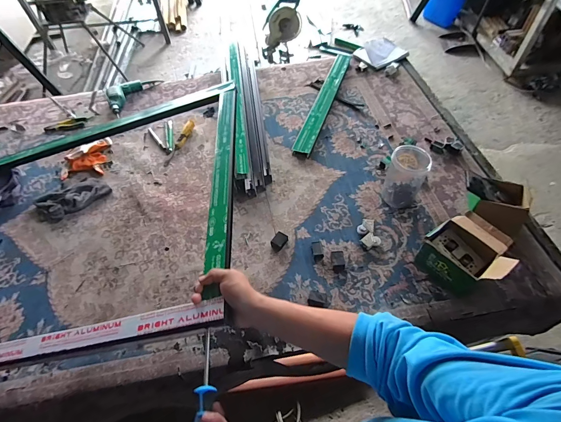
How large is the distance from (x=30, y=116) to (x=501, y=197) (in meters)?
1.814

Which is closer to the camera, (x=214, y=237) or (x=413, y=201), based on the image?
(x=214, y=237)

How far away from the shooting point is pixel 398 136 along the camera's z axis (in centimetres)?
112.8

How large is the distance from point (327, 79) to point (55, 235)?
116.3cm

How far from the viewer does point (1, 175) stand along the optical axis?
3.571 feet

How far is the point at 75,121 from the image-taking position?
1.302 meters

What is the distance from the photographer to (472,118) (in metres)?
2.396

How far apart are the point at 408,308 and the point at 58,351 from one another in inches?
28.84

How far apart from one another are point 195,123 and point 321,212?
0.654 m

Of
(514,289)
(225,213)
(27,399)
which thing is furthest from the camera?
(514,289)

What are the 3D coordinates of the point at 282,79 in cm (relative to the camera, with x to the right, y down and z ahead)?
(0.8, -58.8, 140.0)

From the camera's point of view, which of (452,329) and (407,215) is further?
(407,215)

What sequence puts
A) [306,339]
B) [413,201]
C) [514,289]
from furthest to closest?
[413,201], [514,289], [306,339]

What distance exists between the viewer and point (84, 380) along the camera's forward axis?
2.261 feet

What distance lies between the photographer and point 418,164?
90.2cm

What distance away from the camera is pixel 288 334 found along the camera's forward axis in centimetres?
46.3

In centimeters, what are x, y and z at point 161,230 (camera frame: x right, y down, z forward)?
(-35.7, 5.8, 93.7)

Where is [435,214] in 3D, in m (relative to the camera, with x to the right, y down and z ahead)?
(0.459, 0.009, 0.924)

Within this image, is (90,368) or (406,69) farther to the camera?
(406,69)

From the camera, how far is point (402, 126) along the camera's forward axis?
116.9cm

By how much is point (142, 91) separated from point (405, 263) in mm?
1304

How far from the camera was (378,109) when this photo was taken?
1.240 meters

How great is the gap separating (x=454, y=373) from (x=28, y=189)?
4.305 feet
